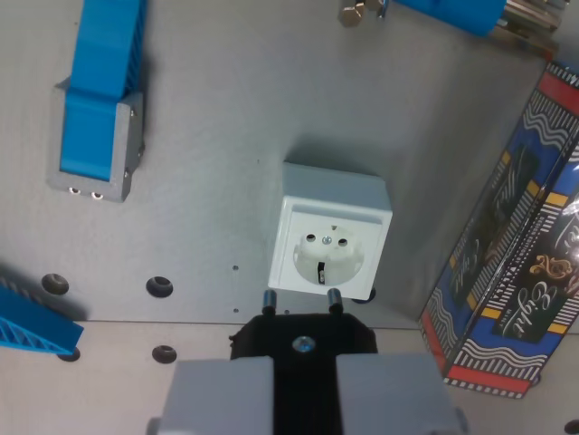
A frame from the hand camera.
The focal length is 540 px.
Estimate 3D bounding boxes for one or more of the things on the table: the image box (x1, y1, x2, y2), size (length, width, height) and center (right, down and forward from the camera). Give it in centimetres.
white power socket: [269, 163, 393, 300], [6.1, 6.0, 5.0], [2.2, 0.6, 32.5] cm

